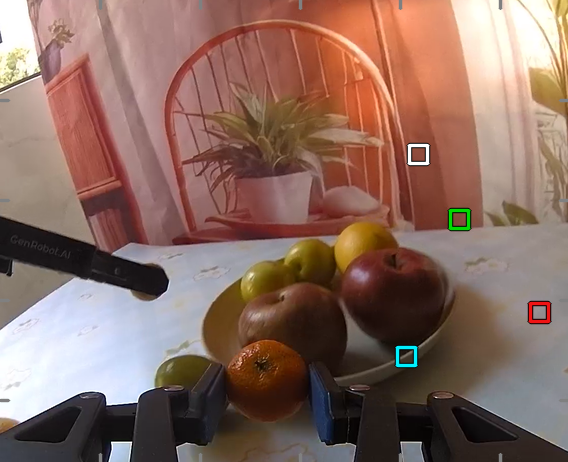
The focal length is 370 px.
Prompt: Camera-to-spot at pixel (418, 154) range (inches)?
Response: I'd say 20.2 in.

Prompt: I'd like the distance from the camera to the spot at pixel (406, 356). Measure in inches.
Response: It's roughly 7.6 in from the lens.

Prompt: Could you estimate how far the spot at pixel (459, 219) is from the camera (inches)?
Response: Approximately 20.9 in.

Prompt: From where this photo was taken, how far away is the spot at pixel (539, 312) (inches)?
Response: The spot at pixel (539, 312) sits about 9.2 in away.

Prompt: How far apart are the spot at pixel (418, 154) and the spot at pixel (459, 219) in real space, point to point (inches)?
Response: Around 4.6 in, point to point.

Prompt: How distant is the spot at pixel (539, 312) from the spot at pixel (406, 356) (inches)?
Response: ~5.1 in

